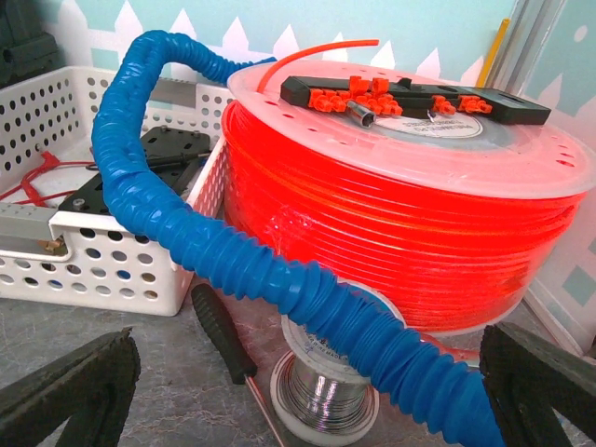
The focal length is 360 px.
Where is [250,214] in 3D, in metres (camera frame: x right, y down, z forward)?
(-0.033, -0.005, 0.266)

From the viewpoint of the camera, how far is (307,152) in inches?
8.35

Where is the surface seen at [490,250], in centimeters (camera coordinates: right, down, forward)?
(12.2, 1.8, 22.4)

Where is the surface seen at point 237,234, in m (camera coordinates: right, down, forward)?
(-0.025, 0.005, 0.156)

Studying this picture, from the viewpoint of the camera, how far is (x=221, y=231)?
0.15 m

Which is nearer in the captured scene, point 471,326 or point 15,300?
point 15,300

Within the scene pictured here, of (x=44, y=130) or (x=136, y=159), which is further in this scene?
(x=44, y=130)

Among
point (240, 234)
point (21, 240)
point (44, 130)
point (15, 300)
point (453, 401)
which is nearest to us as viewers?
point (453, 401)

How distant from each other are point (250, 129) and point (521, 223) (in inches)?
7.16

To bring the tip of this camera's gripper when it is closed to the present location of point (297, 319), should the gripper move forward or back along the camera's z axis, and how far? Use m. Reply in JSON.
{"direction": "forward", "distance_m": 0.055}

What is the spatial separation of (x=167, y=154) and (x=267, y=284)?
280mm

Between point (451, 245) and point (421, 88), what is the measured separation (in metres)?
0.17

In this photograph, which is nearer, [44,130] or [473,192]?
[473,192]

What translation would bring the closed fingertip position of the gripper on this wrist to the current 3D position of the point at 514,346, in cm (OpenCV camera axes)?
(4.7, -0.5, -1.7)

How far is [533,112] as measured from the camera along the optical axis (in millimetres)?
325

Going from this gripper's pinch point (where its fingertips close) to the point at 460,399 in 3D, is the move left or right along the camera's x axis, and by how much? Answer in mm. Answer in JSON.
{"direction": "right", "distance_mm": 54}

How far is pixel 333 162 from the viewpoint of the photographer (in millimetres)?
206

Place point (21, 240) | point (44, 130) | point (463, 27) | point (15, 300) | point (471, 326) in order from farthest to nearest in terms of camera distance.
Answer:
1. point (463, 27)
2. point (44, 130)
3. point (471, 326)
4. point (15, 300)
5. point (21, 240)

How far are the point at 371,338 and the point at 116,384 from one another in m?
0.09

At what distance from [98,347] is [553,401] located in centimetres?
9.4

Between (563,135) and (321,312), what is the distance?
0.31 metres

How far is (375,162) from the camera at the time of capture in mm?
202

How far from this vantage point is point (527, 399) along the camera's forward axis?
79 mm

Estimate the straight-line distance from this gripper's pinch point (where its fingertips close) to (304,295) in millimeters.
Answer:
51

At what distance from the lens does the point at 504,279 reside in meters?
0.25

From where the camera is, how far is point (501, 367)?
8.4cm

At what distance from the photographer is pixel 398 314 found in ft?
0.62
